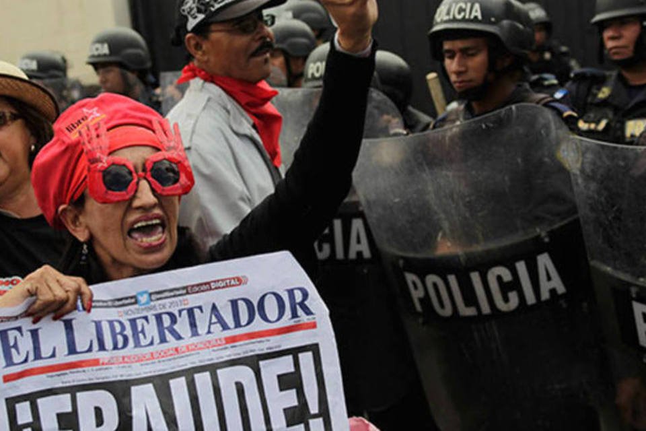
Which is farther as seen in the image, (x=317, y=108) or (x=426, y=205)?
(x=426, y=205)

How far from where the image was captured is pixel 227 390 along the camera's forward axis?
6.73 ft

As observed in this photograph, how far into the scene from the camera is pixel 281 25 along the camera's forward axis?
783 cm

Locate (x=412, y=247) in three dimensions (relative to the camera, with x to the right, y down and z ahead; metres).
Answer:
(0.30, 0.11, 3.81)

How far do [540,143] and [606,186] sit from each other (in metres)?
0.50

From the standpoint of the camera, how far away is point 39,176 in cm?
238

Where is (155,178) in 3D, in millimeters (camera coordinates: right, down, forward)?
(-333, -74, 2260)

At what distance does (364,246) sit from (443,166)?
1022 mm

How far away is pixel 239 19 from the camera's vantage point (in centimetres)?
362

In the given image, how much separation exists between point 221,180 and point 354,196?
1328 millimetres

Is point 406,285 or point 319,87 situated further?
point 319,87

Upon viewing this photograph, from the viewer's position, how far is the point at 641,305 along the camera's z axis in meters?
3.00

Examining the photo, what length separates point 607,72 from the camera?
21.6ft

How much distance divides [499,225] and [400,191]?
387 millimetres

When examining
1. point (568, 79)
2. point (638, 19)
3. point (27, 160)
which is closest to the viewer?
point (27, 160)

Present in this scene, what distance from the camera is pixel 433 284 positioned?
374cm

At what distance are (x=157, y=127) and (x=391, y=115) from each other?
2353mm

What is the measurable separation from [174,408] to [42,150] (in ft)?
2.25

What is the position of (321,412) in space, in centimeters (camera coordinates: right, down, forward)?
(0, 36, 206)

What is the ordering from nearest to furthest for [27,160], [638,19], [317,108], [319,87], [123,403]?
[123,403] < [317,108] < [27,160] < [319,87] < [638,19]

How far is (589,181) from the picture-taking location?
10.3ft

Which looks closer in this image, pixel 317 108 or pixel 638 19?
pixel 317 108

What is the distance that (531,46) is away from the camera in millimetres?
4836
